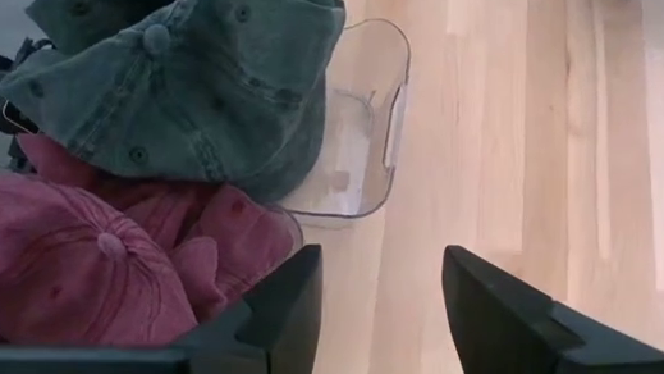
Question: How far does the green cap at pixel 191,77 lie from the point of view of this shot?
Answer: 25.7 cm

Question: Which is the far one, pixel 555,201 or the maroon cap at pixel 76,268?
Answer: pixel 555,201

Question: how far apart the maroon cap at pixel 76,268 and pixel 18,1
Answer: 158.6 cm

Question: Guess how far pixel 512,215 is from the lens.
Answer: 41.3 cm

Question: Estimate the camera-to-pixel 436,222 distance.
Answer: 40.7 cm

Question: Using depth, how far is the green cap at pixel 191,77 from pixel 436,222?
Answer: 26.2 cm

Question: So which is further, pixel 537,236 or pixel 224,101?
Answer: pixel 537,236

